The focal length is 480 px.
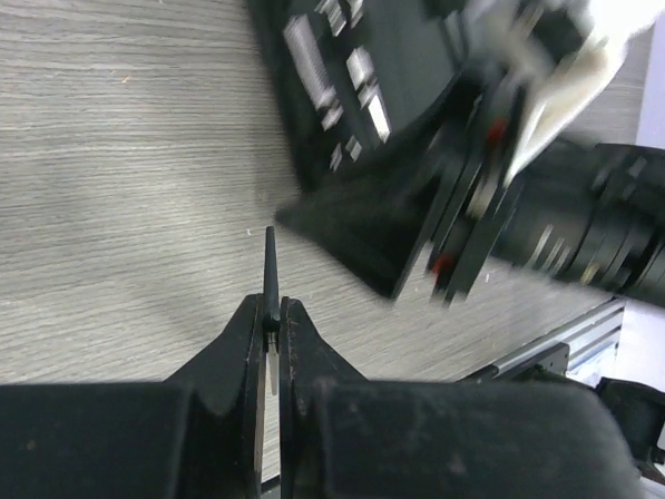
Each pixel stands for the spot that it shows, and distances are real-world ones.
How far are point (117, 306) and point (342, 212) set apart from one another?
12.3cm

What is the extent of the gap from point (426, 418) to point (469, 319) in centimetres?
46.0

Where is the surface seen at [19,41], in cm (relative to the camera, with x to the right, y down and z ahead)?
(-12.8, -8.5, 18.2)

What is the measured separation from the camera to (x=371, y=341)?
37.7 cm

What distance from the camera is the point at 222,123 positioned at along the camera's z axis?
9.98 inches

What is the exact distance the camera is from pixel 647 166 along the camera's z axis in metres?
0.211

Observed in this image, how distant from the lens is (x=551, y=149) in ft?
0.699

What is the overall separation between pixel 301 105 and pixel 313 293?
4.84 inches

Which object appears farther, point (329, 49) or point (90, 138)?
point (329, 49)

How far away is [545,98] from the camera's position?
0.583 ft

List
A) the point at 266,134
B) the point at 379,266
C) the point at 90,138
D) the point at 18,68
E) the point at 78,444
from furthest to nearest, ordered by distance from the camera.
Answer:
the point at 266,134, the point at 379,266, the point at 90,138, the point at 18,68, the point at 78,444

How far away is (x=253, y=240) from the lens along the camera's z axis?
28.2 cm

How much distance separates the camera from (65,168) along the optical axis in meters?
0.202

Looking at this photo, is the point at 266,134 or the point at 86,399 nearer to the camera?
the point at 86,399

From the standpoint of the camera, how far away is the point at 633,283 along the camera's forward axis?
214mm

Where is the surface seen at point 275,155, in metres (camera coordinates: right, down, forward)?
(-0.034, -0.056, 0.282)

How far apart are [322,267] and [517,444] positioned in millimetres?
293

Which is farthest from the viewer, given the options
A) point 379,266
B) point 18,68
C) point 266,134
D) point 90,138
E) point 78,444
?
point 266,134

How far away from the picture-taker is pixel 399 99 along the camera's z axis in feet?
1.011

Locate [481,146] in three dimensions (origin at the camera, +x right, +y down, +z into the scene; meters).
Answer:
(0.057, -0.040, 0.192)

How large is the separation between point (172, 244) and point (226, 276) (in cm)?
4.1

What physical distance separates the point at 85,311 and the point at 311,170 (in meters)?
0.148
